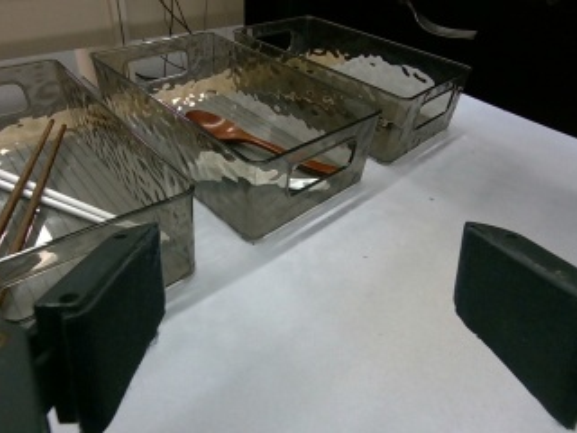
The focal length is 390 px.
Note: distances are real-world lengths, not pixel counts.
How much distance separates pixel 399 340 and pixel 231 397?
0.378 feet

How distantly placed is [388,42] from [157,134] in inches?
13.28

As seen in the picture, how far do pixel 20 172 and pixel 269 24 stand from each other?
1.189 feet

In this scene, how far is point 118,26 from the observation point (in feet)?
4.645

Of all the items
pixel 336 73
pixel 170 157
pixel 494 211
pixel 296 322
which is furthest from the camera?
pixel 336 73

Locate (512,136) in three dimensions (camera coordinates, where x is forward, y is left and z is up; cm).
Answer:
(50.6, -28.8, 10.3)

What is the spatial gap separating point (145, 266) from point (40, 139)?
0.362 meters

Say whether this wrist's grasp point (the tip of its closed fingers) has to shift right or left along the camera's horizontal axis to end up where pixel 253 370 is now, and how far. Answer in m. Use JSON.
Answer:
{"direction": "left", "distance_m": 0.028}

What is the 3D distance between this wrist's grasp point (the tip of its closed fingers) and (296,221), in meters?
0.226

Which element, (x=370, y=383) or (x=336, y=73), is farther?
(x=336, y=73)

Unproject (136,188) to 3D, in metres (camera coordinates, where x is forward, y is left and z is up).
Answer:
(0.322, 0.127, 0.023)

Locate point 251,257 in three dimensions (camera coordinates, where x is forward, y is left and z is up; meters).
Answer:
(0.303, 0.029, -0.031)

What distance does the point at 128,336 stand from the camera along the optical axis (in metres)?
0.076

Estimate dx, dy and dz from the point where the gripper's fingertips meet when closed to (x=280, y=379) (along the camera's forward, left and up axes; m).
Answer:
(0.117, 0.012, -0.089)

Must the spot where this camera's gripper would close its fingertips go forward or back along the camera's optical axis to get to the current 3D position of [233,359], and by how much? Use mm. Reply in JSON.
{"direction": "forward", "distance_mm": 123}

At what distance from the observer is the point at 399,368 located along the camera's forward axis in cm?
24.4

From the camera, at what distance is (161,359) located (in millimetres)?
232

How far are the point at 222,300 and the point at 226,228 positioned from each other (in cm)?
7.3

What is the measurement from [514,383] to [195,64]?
1.499 ft

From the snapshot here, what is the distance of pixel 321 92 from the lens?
15.25 inches

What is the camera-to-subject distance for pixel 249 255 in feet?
0.999

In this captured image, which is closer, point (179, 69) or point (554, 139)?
point (179, 69)

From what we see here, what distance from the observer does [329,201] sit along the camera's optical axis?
0.365m

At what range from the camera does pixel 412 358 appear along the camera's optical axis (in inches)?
9.89

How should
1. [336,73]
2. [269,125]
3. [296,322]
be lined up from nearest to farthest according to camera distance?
[296,322] → [336,73] → [269,125]

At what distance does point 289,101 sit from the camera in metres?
0.428

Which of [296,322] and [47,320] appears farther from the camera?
[296,322]
